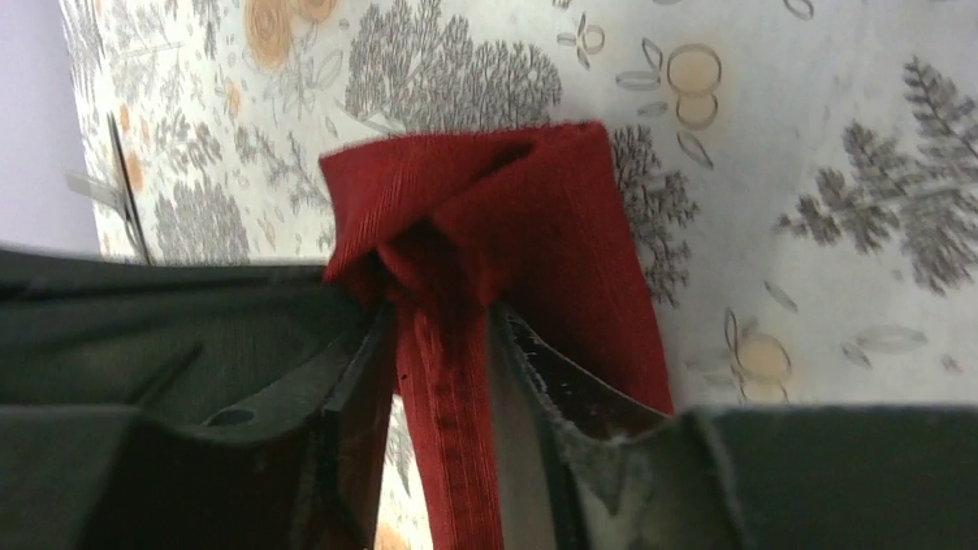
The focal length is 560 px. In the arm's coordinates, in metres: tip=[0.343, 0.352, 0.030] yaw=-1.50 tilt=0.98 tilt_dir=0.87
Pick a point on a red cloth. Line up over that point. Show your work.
Red cloth: at (480, 215)
Going straight down, the gripper lands at: (439, 313)
Gap right in the image ≈ 0.019 m
Gap up in the image ≈ 0.030 m
Image right, in the arm's axes = (cos(yaw), sin(yaw)) = (cos(-1.50), sin(-1.50)) = (0.071, -0.997)
Image up, in the arm's axes = (-sin(yaw), cos(yaw)) = (0.997, 0.071)
Move = gap right * image right + gap up * image up = 0.019 * (0.071, -0.997) + 0.030 * (0.997, 0.071) = (0.031, -0.017) m
New position = tip + move = (0.343, 0.352) + (0.031, -0.017) = (0.374, 0.335) m
Distance to move = sqrt(0.031^2 + (-0.017)^2) = 0.035 m
Lined up before moving (within 0.02 m)? 0.035 >= 0.02, so no
